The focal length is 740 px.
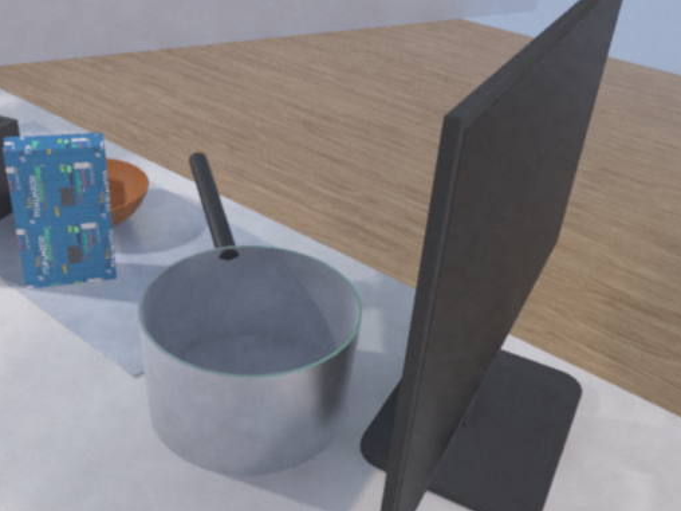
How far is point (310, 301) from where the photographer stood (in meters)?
0.768

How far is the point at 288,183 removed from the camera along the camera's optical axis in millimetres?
2935

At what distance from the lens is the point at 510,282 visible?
0.617 meters

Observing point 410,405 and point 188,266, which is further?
point 188,266

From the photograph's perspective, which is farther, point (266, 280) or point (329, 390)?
point (266, 280)

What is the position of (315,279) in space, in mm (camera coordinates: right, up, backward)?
(-25, -24, -752)

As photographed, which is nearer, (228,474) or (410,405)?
(410,405)

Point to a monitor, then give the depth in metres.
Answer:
[487,285], 0.516 metres

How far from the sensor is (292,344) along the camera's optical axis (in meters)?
0.802

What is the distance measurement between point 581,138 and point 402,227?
1930 mm

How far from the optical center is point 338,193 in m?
2.891

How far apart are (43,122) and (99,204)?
0.519m

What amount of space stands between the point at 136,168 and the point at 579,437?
0.661 m

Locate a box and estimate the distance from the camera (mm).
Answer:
[60,208], 811 mm

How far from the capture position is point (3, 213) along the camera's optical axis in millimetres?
974

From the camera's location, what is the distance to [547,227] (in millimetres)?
745

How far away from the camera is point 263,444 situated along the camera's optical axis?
2.075 ft

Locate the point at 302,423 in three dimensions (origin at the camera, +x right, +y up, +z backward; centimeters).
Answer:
(-3.3, -14.3, -63.7)

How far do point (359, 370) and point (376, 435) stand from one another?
10.2cm

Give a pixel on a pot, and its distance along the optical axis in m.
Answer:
(247, 335), 0.808 m
